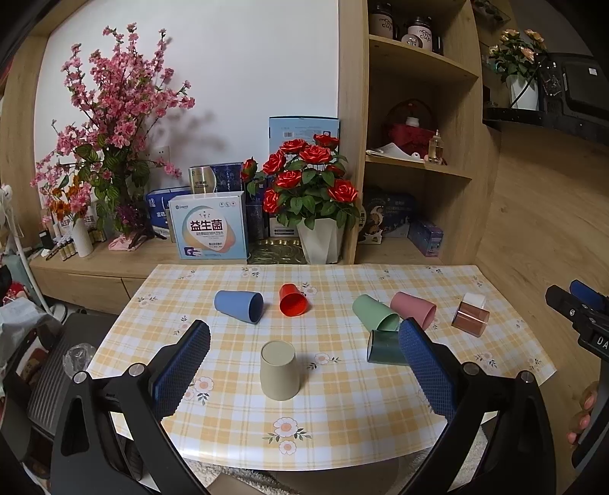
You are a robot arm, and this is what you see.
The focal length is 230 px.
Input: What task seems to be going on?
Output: The gripper seems to be used for picking up or sorting the cups on the table.
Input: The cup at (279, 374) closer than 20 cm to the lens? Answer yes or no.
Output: no
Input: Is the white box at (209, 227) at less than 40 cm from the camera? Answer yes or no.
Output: no
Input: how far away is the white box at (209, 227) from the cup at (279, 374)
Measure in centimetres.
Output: They're about 61 cm apart.
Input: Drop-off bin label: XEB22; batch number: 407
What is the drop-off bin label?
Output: The drop-off bin label is XEB22.
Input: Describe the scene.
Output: A table with a yellow and white checked, flowered cloth holds several colored cups, some standing and some lying on their sides. Behind it are boxes, a pot of red flowers and a tall arrangement of pink blossoms, with wooden shelves to the right. Two black gripper fingers with blue pads reach in from the bottom.
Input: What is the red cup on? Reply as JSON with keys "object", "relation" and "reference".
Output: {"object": "red cup", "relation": "on", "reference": "checked tablecloth"}
